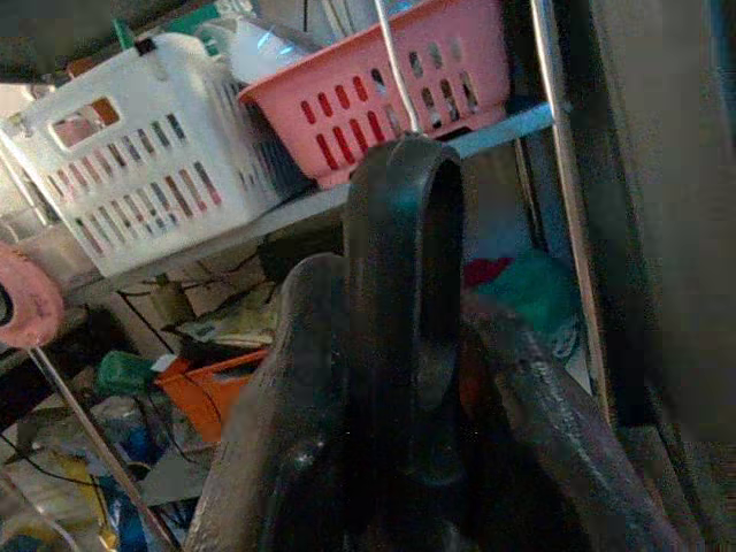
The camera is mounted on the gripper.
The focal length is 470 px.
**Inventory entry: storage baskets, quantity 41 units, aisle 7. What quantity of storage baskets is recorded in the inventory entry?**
41 units

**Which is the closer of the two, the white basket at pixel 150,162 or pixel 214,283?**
That's the white basket at pixel 150,162.

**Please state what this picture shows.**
The picture shows a dark looped object in the foreground, in front of a metal-framed shelf that holds plastic baskets and assorted clutter.

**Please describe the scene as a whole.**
A metal-framed shelving unit appears tilted in the view, with a white basket and a pink basket, both slotted, on its upper level. Below them is a cluttered area containing an orange container, green items, cables and other mixed objects. A dark looped object stands in the centre foreground, between two dark, blurred shapes.

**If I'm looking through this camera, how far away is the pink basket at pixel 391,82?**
It's roughly 43.6 cm from the lens.

